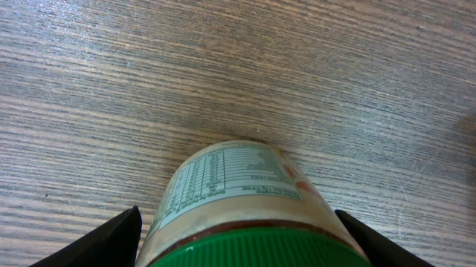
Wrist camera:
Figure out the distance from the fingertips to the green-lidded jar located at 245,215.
3.9 cm
